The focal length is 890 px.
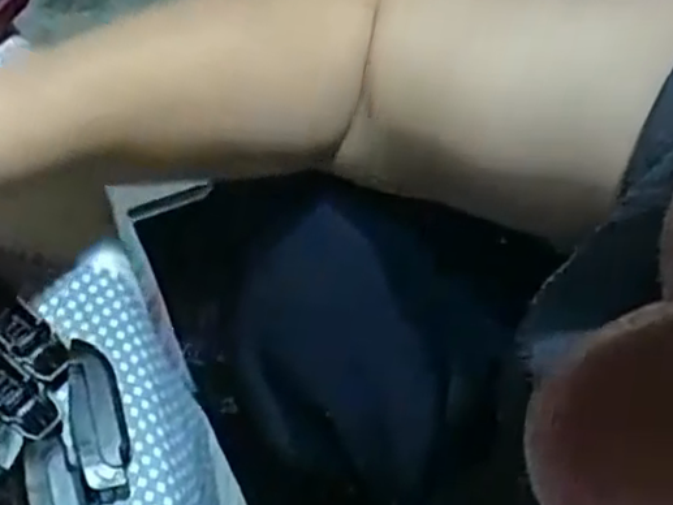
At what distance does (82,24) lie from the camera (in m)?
1.432

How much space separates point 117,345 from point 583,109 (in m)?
0.185

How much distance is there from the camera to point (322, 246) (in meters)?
0.412

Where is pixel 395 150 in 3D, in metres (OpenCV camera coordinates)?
(0.022, -0.039, 0.354)

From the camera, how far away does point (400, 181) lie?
367mm

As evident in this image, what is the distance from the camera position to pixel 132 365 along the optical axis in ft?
1.040

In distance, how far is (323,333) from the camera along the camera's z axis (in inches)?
17.42

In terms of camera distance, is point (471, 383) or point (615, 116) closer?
point (615, 116)

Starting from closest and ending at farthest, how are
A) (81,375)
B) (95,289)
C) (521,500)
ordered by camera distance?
1. (81,375)
2. (95,289)
3. (521,500)

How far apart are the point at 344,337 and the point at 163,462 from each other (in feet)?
0.504

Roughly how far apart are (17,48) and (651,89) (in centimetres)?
25.2

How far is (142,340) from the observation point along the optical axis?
32.5 centimetres

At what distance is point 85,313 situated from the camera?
0.325 m

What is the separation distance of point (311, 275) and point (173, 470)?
0.476ft

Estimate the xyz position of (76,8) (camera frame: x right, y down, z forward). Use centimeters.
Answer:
(-41.5, -38.7, 142.4)

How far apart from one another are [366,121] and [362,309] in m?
0.108

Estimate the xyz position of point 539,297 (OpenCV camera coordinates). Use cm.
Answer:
(7.1, 1.6, 32.3)

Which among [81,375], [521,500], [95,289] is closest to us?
[81,375]

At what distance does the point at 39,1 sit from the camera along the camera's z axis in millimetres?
1421

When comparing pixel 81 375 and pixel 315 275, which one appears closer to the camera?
pixel 81 375

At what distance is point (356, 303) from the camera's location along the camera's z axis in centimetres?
42.5

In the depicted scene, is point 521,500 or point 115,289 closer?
point 115,289

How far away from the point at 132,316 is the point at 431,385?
163mm
